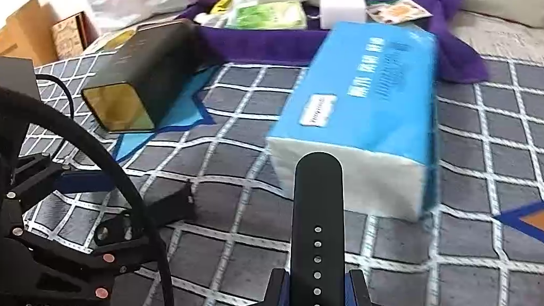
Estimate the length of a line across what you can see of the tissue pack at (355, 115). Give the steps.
Physical span ≈ 8.5 cm
Edges: (285, 104), (431, 127)
Apparent span = √((431 − 285)² + (127 − 104)²) = 148 px
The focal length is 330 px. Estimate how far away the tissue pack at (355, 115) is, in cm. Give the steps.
Distance from the camera = focal length × physical span ÷ apparent span = 330 × 8.5 ÷ 148 = 19.0 cm
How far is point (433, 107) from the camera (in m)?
0.191
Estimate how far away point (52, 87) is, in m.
0.389
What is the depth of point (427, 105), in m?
0.179
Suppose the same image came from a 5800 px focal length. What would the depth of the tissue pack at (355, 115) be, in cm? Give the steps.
Distance from the camera = focal length × physical span ÷ apparent span = 5800 × 8.5 ÷ 148 = 333.1 cm
